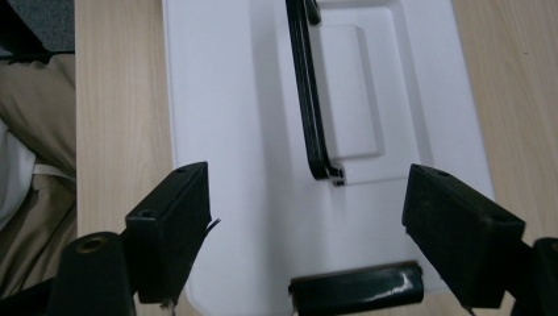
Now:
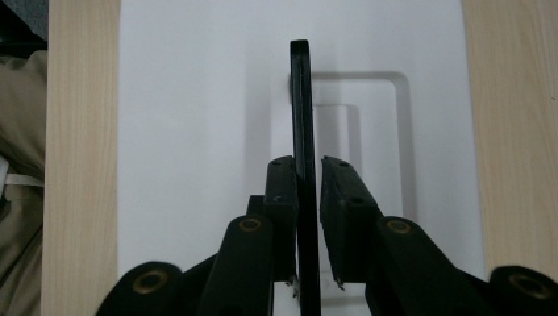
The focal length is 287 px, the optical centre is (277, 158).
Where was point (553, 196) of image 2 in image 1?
[538, 138]
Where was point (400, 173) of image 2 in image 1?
[404, 82]
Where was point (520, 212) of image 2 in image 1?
[511, 154]
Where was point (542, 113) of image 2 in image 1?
[519, 66]
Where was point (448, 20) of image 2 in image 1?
out of view
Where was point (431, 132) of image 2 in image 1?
[425, 47]
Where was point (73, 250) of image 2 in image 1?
[106, 218]
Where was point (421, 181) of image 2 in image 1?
[422, 86]
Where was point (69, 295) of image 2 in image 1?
hidden
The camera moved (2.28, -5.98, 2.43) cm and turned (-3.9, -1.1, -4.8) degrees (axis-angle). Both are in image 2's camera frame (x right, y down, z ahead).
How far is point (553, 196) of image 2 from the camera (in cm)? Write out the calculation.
Match in image 1: (538, 138)
Lens distortion: small
Without the rotation = (538, 138) rotated by (3.9, 1.1, 4.8) degrees = (551, 140)
Parallax in y = 140 - 196 = -56 px
Pixels from centre = 140 - 158 = -18 px
Depth = (focal length * move down - pixels from centre * move ahead) / parallax = (287 * (-5.98) - (-18) * 2.43) / (-56) = (-1716.26 - (-43.74)) / (-56) = -1672.52 / (-56) = 29.9 cm
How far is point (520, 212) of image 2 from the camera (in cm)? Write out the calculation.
Match in image 1: (511, 154)
Lens distortion: small
Without the rotation = (511, 154) rotated by (3.9, 1.1, 4.8) degrees = (521, 154)
Parallax in y = 154 - 212 = -58 px
Pixels from centre = 154 - 158 = -4 px
Depth = (focal length * move down - pixels from centre * move ahead) / parallax = (287 * (-5.98) - (-4) * 2.43) / (-58) = (-1716.26 - (-9.72)) / (-58) = -1706.54 / (-58) = 29.4 cm
